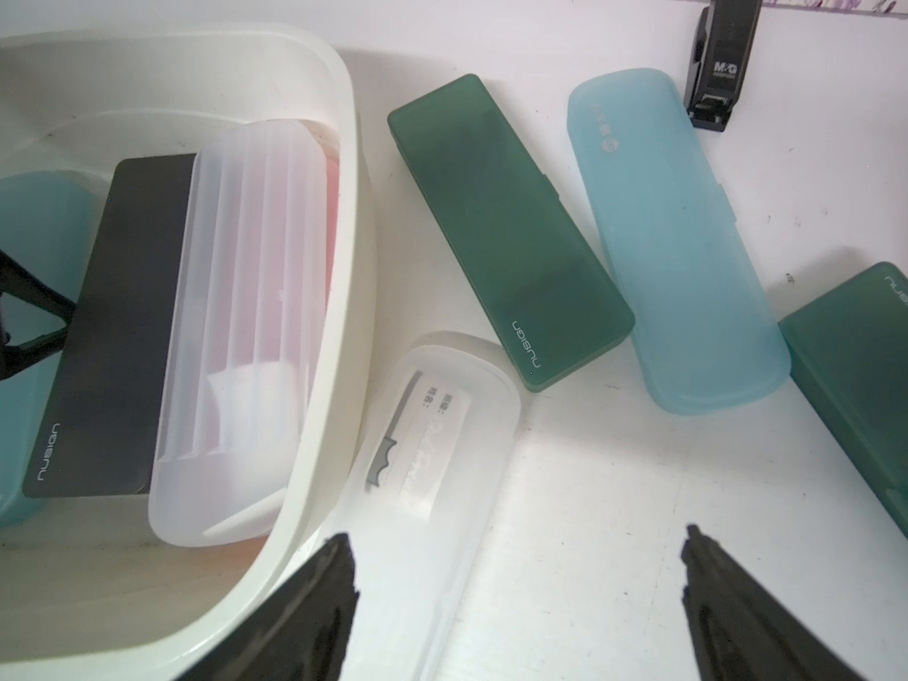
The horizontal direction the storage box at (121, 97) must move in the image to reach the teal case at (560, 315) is right.
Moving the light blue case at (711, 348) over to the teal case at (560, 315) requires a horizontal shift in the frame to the left.
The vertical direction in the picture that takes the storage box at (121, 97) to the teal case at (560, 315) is down.
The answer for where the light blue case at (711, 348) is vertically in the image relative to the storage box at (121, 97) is down.
